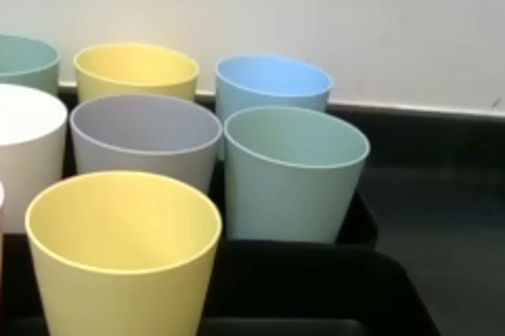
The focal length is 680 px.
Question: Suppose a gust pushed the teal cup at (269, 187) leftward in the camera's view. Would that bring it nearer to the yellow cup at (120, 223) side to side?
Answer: yes

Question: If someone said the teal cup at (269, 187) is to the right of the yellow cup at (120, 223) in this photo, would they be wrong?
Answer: no

